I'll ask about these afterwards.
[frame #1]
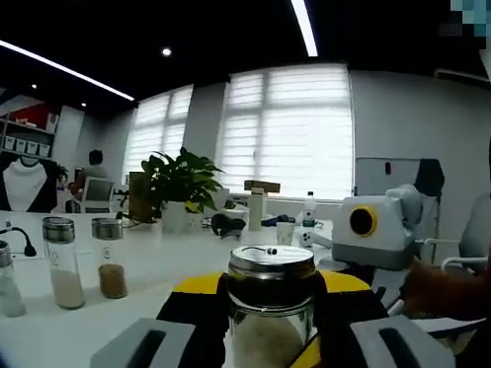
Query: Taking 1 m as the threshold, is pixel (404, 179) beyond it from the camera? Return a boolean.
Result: True
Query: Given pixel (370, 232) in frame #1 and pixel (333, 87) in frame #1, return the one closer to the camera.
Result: pixel (370, 232) in frame #1
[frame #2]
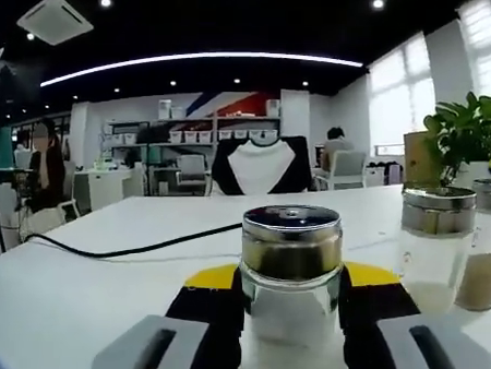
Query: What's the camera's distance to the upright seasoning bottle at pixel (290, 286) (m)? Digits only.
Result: 0.08
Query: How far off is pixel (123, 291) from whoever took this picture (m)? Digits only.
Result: 0.22
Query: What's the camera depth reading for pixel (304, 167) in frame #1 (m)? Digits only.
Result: 2.25
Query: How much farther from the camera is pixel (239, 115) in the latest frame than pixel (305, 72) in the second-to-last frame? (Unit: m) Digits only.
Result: 2.50
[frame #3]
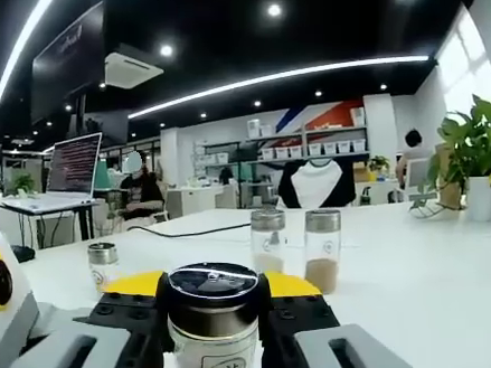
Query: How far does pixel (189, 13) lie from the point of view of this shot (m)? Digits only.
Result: 2.24
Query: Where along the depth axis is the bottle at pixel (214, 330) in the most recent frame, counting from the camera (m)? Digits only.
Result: 0.09
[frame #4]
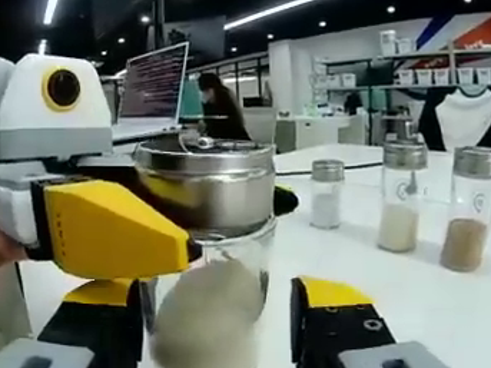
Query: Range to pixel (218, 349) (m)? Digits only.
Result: 0.09
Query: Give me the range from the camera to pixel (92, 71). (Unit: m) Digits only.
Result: 0.16
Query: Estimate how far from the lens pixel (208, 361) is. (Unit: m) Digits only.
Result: 0.09
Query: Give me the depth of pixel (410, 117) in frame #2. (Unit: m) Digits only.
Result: 2.49
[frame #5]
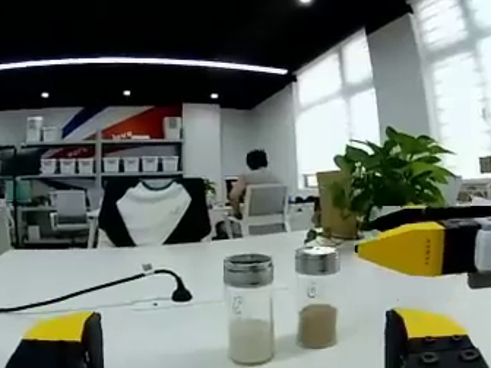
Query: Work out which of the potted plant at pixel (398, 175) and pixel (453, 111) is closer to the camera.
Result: potted plant at pixel (398, 175)
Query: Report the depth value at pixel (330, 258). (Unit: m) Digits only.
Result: 0.34
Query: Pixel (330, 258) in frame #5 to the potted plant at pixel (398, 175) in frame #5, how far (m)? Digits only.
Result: 0.58
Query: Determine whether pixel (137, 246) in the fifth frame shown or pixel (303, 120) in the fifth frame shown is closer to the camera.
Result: pixel (137, 246) in the fifth frame shown
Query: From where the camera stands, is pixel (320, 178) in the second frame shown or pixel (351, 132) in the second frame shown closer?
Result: pixel (320, 178) in the second frame shown
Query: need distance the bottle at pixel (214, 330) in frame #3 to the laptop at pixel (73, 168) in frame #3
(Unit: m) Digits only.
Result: 0.91
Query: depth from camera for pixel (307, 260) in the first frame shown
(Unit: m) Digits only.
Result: 0.09
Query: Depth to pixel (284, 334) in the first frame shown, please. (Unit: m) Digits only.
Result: 0.09
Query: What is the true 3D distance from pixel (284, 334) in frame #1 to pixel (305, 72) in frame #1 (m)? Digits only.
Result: 2.82
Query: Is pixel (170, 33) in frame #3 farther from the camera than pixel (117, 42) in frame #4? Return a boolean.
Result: False
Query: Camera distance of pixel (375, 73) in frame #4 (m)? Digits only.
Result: 3.55
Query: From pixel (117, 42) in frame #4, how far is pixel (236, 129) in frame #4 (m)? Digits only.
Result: 3.91
